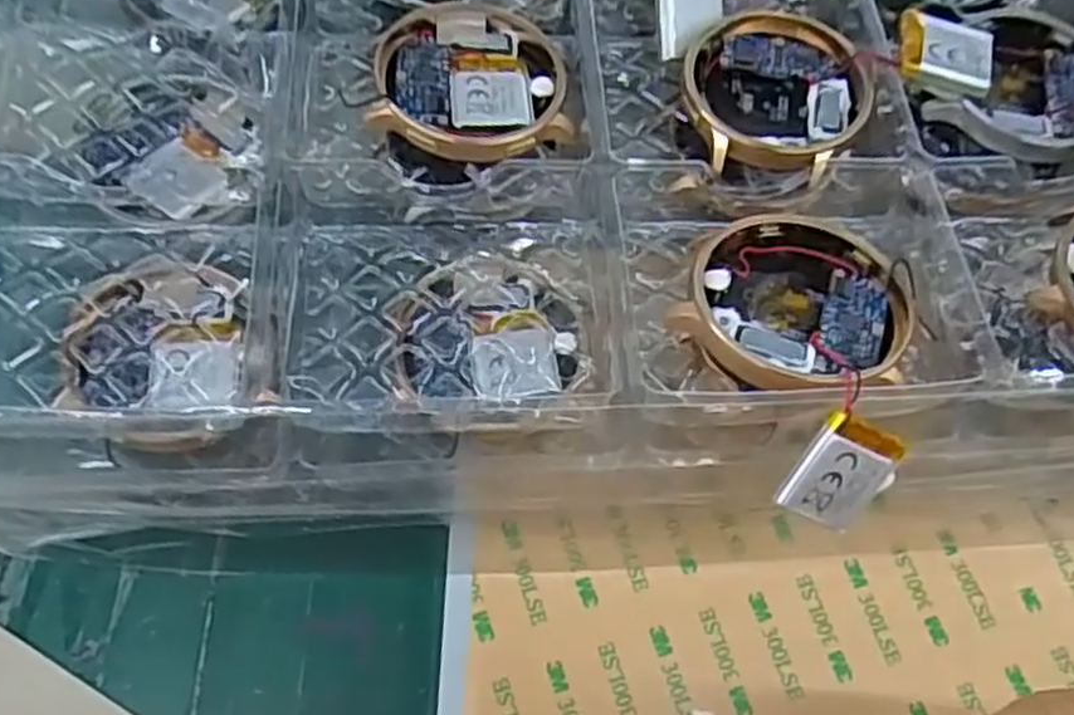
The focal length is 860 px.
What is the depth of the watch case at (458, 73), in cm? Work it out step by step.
Endpoints: (366, 119), (571, 120)
True size ≈ 4.9 cm
Size in the image = sqrt((571 - 366)^2 + (120 - 119)^2) = 205 px
Distance = focal length * true size / size in the image = 860 * 4.9 / 205 = 20.6 cm
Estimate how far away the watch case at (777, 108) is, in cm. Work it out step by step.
Endpoints: (681, 94), (874, 96)
True size ≈ 4.6 cm
Size in the image = sqrt((874 - 681)^2 + (96 - 94)^2) = 193 px
Distance = focal length * true size / size in the image = 860 * 4.6 / 193 = 20.5 cm
